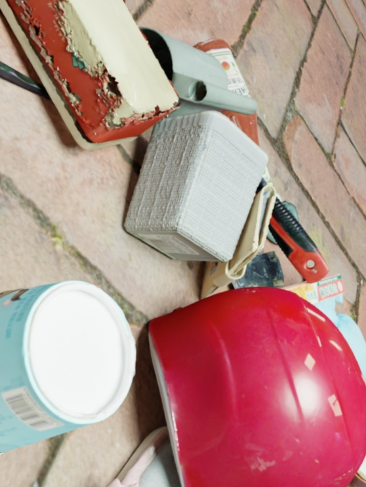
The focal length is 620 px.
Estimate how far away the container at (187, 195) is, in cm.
58.2
